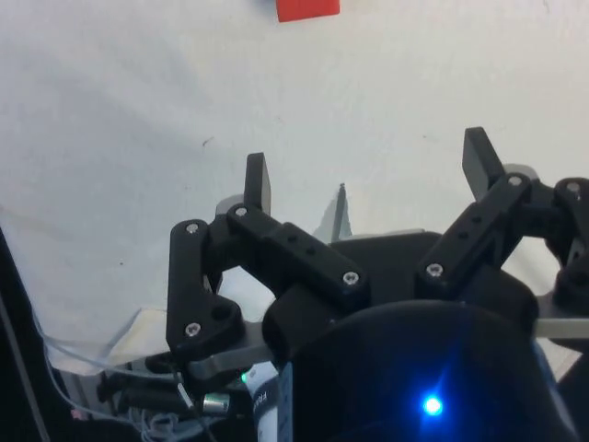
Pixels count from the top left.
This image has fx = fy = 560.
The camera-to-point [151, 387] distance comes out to 852 mm.
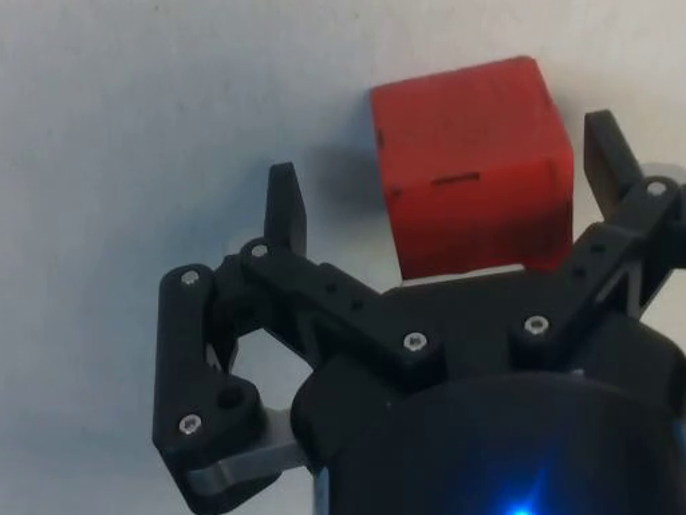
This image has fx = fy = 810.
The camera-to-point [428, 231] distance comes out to 220 mm.
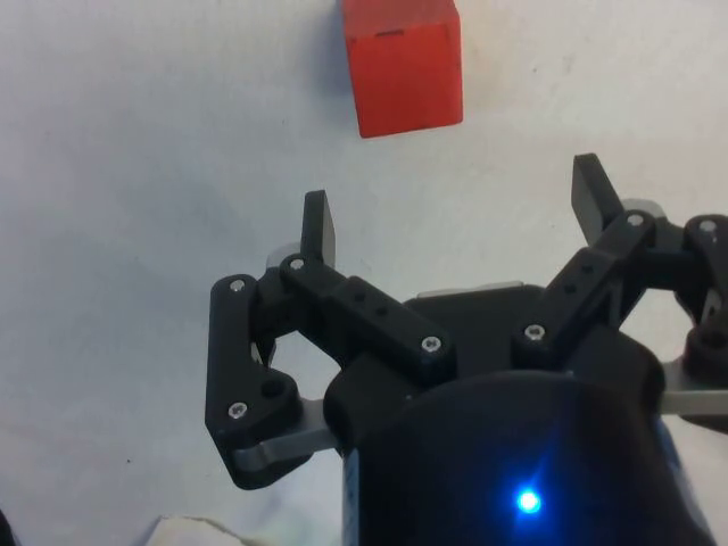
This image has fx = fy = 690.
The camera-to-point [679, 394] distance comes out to 144 mm.
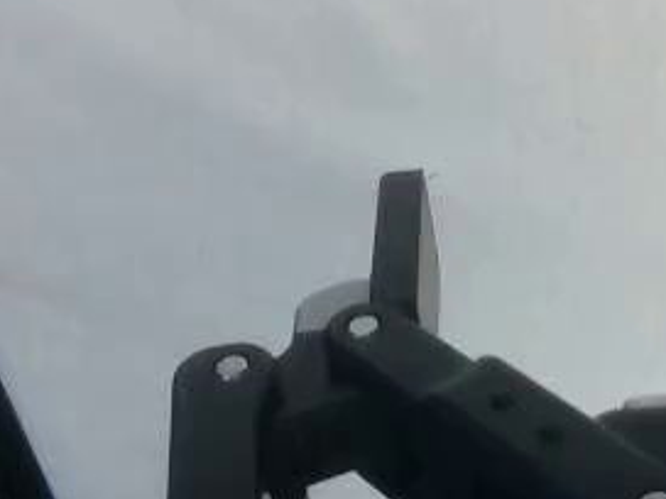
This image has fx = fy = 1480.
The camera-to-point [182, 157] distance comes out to 687 mm.
